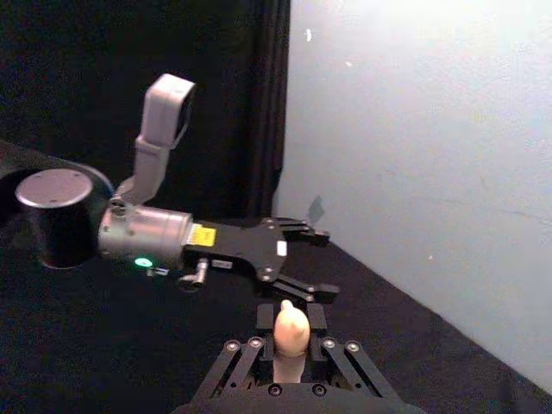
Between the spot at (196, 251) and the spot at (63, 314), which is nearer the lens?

the spot at (196, 251)

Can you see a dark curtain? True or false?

true

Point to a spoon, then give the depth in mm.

I don't see any spoon in this image.

